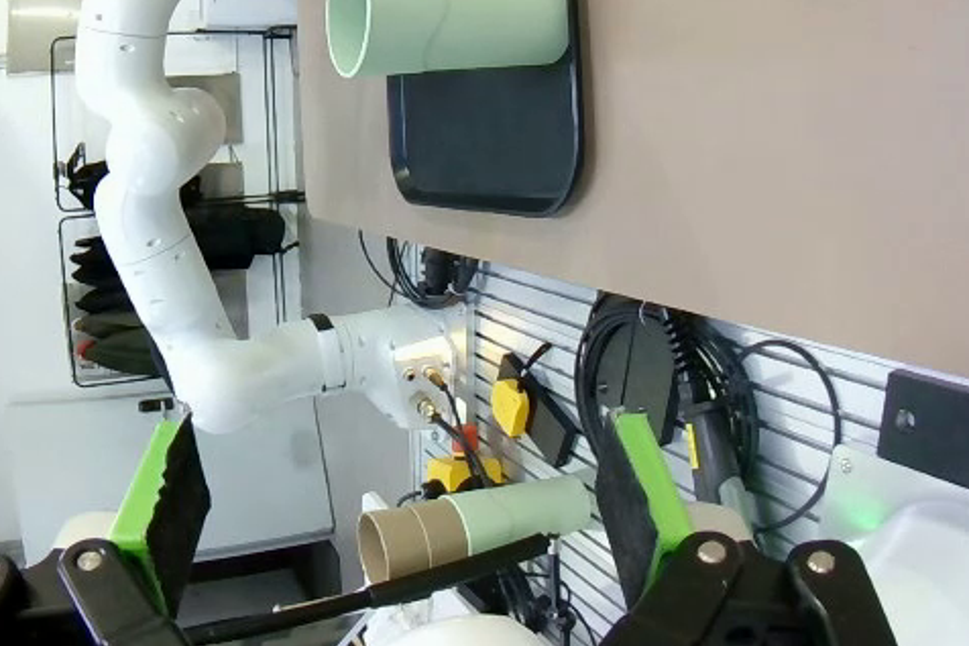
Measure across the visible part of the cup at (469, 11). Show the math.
Real span ≈ 17.1 cm
Opposite edges: (326, 11), (568, 11)
Span in the image = 568 − 326 = 242 px
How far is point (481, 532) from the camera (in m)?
0.695
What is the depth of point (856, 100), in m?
0.293
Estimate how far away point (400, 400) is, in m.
1.010
